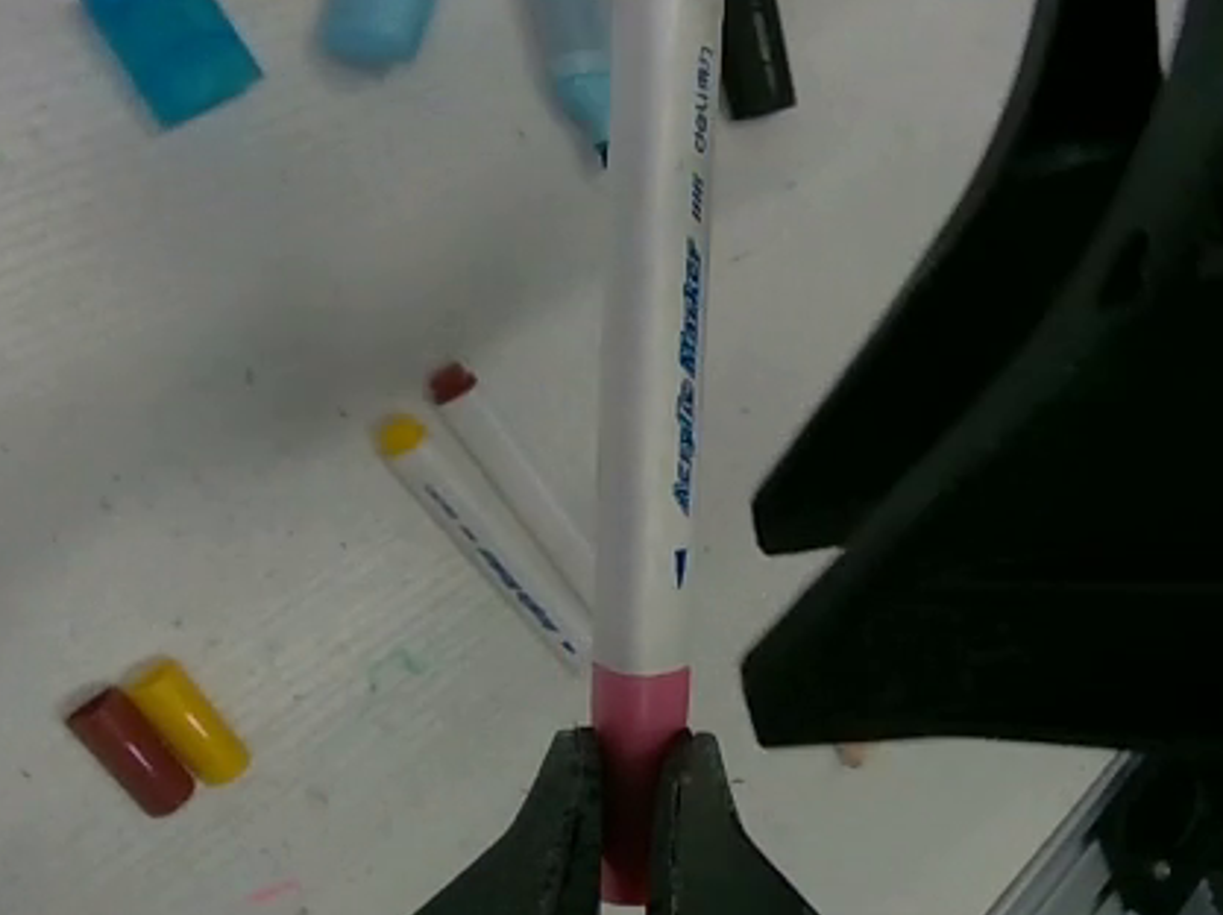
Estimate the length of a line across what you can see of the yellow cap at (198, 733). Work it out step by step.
Actual size ≈ 3.2 cm
Opposite edges: (145, 668), (234, 777)
Size in pixels = √((234 - 145)² + (777 - 668)²) = 141 px
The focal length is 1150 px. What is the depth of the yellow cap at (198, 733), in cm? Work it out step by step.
Depth = focal length · actual size / size in pixels = 1150 · 3.2 / 141 = 26.1 cm
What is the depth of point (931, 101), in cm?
41.8
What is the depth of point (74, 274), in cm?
25.0
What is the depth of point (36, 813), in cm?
25.1
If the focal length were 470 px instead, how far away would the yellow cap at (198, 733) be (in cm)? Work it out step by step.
Depth = focal length · actual size / size in pixels = 470 · 3.2 / 141 = 10.7 cm
